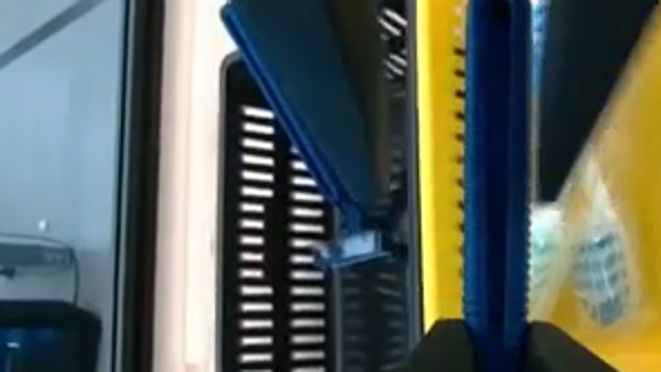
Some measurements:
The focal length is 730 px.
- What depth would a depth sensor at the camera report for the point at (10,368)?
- 7.9 ft
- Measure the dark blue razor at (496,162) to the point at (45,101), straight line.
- 11.0 ft
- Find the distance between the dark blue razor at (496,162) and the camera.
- 0.3 ft
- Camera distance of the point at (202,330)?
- 1.4 ft
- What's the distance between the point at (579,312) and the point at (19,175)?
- 11.2 ft
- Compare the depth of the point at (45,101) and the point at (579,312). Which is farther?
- the point at (45,101)
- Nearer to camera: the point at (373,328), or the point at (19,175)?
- the point at (373,328)
